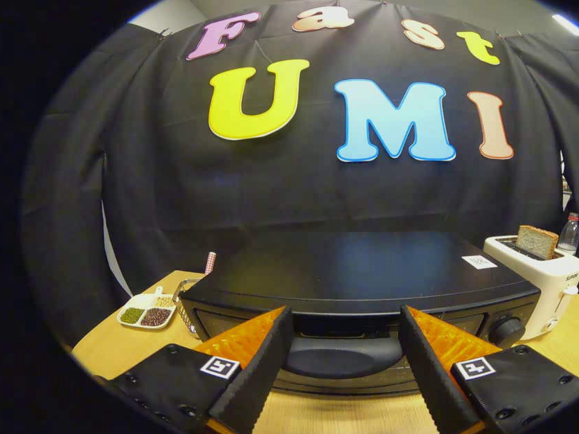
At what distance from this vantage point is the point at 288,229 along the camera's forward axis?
62.3 centimetres

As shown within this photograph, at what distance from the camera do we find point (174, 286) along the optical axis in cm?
57.1

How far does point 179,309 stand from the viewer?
0.345 meters

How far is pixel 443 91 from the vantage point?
492mm

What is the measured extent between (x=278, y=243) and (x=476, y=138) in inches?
27.31

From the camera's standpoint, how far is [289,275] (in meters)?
0.209

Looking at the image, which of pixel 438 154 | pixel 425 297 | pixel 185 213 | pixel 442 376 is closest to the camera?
pixel 442 376

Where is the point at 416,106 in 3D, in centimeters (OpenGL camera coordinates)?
(34.6, 38.5, -51.8)

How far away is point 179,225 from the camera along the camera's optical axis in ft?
2.199

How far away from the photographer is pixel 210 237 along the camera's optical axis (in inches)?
25.95

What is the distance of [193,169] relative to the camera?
640mm

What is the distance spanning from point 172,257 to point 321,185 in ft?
1.829

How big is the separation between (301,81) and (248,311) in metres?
0.689

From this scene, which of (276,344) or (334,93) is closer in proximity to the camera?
(276,344)

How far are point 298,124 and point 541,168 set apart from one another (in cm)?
93.0

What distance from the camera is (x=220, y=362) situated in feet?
0.237

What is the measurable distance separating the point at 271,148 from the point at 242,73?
34.6 centimetres

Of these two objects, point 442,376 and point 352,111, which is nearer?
point 442,376

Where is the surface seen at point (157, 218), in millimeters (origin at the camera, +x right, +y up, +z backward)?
(-456, 0, -676)

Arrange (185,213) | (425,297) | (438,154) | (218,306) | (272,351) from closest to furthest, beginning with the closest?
(272,351)
(425,297)
(218,306)
(438,154)
(185,213)

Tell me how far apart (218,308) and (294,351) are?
0.246ft

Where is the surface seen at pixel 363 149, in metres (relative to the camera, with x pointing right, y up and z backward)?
(0.191, 0.213, -0.562)

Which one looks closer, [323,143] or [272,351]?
[272,351]
